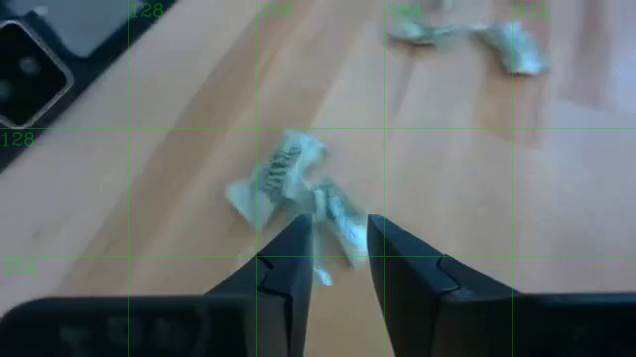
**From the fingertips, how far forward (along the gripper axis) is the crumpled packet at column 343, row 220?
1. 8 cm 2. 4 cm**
2

